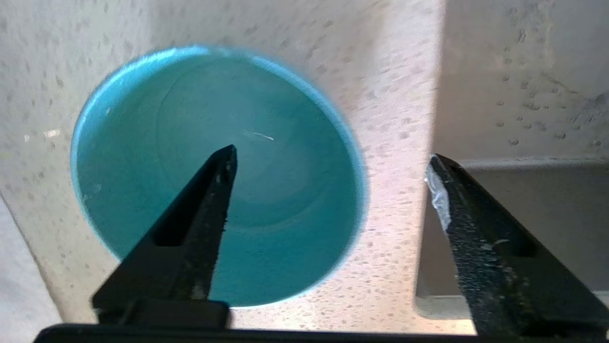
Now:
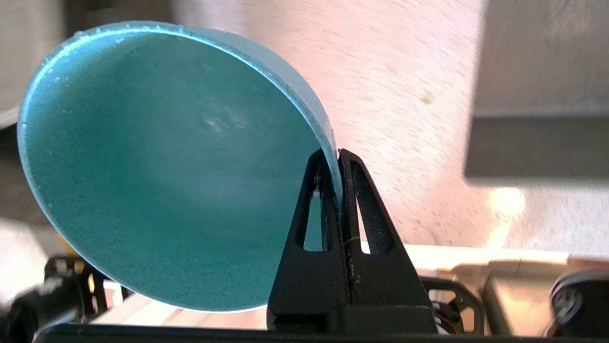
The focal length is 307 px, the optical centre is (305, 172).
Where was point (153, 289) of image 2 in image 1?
moved
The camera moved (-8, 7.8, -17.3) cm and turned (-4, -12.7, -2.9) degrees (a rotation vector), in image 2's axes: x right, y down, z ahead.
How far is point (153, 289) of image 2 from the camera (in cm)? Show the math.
Same point in image 1: it moved, so can't triangulate
Estimated depth ≈ 13.5 cm
